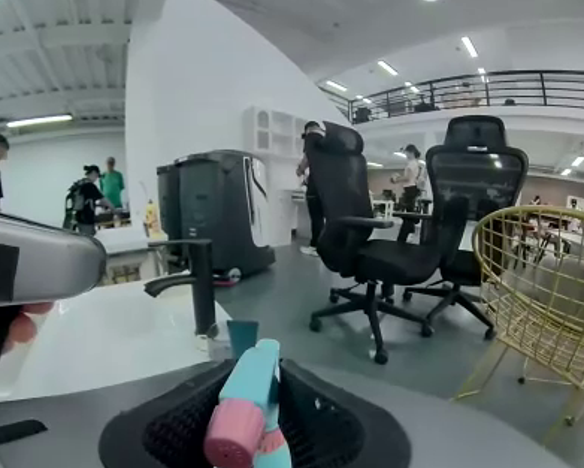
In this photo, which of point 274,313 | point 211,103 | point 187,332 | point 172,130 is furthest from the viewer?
point 211,103

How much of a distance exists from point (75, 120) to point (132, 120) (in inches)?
126.79

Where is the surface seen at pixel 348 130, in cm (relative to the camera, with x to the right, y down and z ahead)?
(32.6, -57.6, 122.8)

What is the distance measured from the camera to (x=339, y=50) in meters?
5.244

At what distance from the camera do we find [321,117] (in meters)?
3.513

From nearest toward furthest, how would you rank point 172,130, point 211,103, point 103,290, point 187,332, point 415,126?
point 187,332
point 103,290
point 172,130
point 211,103
point 415,126

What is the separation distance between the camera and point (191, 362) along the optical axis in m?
0.305

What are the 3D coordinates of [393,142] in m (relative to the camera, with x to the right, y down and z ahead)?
(2.508, -2.228, 5.290)

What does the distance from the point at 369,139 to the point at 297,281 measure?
194.62 inches

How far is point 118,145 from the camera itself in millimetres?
3426

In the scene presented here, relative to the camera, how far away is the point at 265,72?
2.739 metres

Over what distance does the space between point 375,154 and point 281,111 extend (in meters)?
4.058

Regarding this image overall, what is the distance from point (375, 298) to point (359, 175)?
671mm

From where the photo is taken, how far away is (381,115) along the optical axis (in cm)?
562.9

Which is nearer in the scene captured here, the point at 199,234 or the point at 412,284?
the point at 412,284

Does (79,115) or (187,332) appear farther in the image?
(79,115)

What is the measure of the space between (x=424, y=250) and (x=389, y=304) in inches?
13.17

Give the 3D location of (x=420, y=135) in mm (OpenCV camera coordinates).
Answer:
(2847, -2167, 4598)

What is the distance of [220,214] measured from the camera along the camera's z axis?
1529mm

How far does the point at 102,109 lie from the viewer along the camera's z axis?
2823 millimetres

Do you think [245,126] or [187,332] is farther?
[245,126]

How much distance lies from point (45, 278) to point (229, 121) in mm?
2869

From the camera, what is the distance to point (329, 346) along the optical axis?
1.013 meters
